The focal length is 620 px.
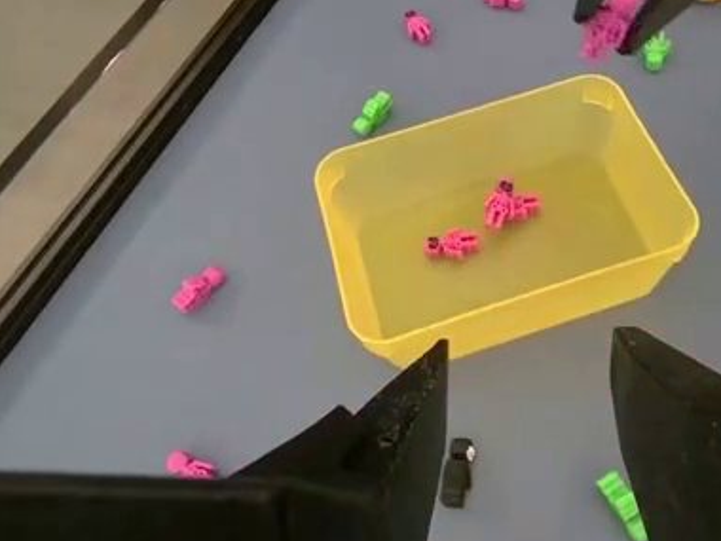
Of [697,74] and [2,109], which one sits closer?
[697,74]

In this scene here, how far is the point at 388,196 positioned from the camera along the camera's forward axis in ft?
1.304

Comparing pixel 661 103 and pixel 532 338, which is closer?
pixel 532 338

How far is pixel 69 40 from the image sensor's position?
2047mm

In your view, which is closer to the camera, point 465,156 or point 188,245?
point 465,156

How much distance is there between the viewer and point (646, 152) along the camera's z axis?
321 mm

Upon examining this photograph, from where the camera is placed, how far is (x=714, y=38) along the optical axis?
1.366ft

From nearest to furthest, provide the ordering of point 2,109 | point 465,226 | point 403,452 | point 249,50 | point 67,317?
1. point 403,452
2. point 465,226
3. point 67,317
4. point 249,50
5. point 2,109

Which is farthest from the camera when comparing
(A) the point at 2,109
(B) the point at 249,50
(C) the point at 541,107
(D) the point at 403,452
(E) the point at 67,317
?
(A) the point at 2,109

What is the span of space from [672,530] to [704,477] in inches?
0.54

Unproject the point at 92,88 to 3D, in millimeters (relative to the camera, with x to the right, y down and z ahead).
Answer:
(-779, -539, 1931)

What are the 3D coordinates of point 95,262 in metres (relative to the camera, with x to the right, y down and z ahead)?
(-0.178, -0.006, 0.452)

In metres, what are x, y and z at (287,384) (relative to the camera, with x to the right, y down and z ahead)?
(-0.041, 0.066, 0.374)

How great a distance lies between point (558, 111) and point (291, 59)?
239mm

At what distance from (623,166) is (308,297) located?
212mm

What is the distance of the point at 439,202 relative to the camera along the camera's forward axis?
1.321 feet

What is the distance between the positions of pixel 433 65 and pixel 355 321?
0.812ft

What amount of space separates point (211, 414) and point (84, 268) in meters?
0.152

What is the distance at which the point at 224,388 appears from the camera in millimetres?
383

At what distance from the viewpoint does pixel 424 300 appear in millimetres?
374

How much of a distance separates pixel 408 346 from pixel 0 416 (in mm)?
265

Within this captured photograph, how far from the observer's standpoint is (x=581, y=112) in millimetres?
366

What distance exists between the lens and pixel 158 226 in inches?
17.88
